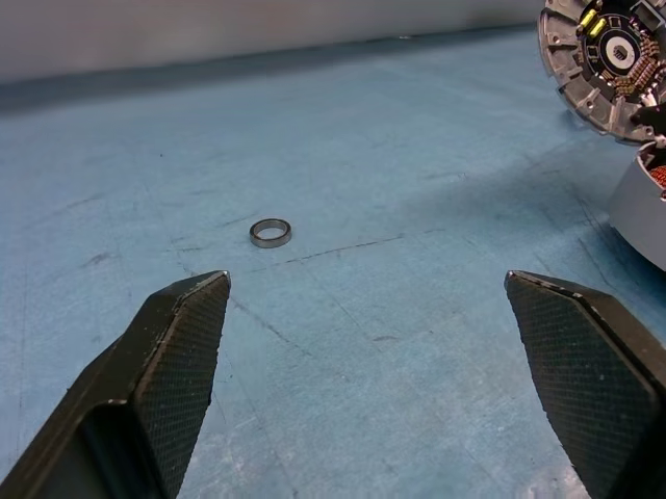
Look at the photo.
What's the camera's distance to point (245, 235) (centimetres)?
22.7cm.

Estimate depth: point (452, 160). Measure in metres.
0.295m.

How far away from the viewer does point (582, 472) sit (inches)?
3.0in.

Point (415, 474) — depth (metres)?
0.131m.

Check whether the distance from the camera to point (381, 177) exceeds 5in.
Yes.

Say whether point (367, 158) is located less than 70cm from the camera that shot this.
Yes.

